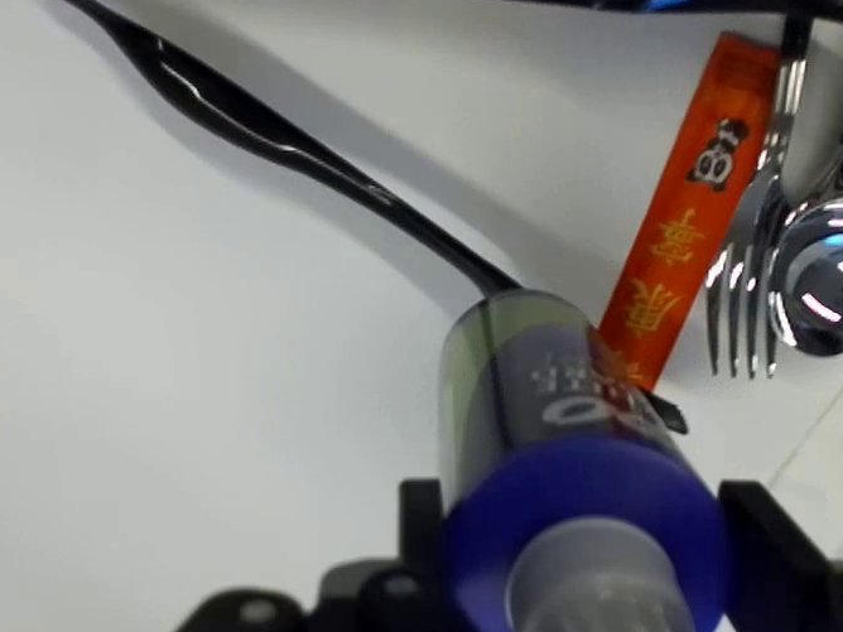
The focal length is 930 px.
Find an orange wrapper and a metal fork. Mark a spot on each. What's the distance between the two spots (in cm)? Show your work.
Orange wrapper: at (712, 160), depth ≈ 31.4 cm
Metal fork: at (740, 270), depth ≈ 32.2 cm
Gap across the image ≈ 3.8 cm
Depth gap = 32.2 − 31.4 = 0.8 cm
Straight-line distance = √(gap across the image² + depth gap²) = √(3.8² + 0.8²) = 3.9 cm
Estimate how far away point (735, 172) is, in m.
0.314
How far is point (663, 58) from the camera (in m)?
0.309
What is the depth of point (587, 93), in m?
0.315
